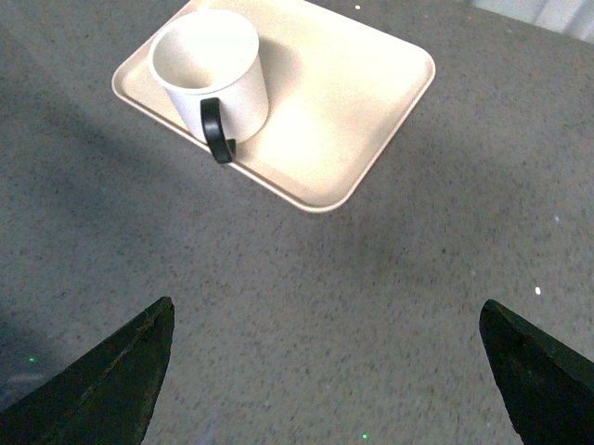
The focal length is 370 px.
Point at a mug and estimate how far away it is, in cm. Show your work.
Location: (202, 56)
Opposite edges: (176, 108), (258, 54)
Size in the image = sqrt((258 - 176)^2 + (108 - 54)^2) = 98 px
Real size ≈ 8.2 cm
Depth = focal length * real size / size in the image = 370 * 8.2 / 98 = 31.0 cm
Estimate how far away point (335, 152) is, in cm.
35.4
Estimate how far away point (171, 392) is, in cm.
28.3
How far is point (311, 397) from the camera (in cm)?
27.4
